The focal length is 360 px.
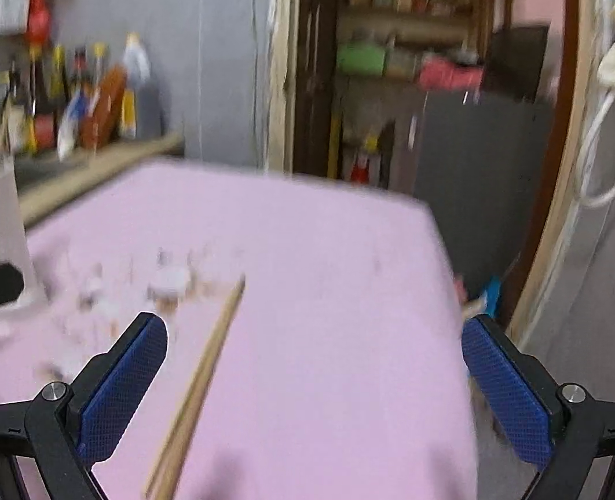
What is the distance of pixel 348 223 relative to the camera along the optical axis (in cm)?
41.7

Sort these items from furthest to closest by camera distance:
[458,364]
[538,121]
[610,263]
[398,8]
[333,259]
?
[398,8] → [538,121] → [610,263] → [333,259] → [458,364]

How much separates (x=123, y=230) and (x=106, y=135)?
440 mm

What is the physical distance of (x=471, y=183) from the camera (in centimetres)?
106.1

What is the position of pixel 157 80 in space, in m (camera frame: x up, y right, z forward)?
(0.393, -0.359, 0.723)

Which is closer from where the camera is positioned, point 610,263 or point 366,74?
point 610,263

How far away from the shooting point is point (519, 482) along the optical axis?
69.4cm

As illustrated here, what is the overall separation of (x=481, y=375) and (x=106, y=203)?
490mm

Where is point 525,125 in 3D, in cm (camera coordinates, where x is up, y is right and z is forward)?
(38.7, 71.2, 94.9)

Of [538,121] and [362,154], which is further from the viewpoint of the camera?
[362,154]

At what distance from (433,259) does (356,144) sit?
1693 millimetres

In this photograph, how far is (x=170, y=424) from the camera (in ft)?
0.595

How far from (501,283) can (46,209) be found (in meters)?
1.251

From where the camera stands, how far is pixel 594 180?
0.617 meters

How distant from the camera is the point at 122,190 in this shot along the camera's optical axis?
0.473 meters

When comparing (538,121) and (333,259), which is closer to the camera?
(333,259)

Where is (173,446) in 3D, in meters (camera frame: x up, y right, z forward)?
(-0.112, -0.074, 0.168)

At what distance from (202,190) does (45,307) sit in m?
0.283

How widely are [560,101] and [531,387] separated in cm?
91.3

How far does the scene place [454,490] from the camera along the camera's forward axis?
0.147 metres

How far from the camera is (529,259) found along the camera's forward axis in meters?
0.853

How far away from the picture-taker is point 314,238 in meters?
0.382

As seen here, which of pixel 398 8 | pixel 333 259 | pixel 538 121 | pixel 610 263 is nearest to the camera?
pixel 333 259
